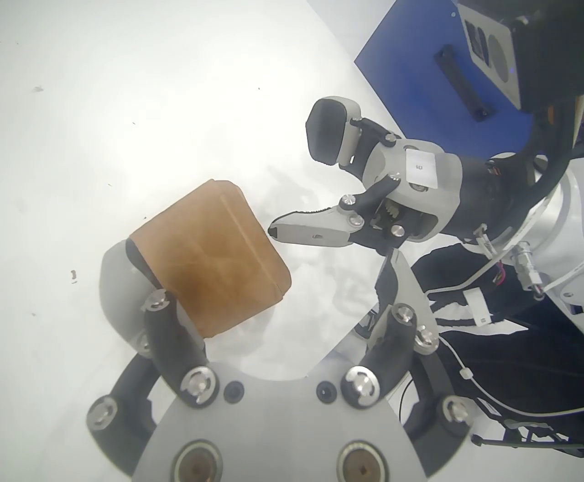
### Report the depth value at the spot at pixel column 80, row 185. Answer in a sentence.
The depth is 201 mm.

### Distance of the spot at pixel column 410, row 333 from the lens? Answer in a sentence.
I'd estimate 76 mm.

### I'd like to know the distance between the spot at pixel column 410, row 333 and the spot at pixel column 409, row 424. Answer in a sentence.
I get 28 mm.

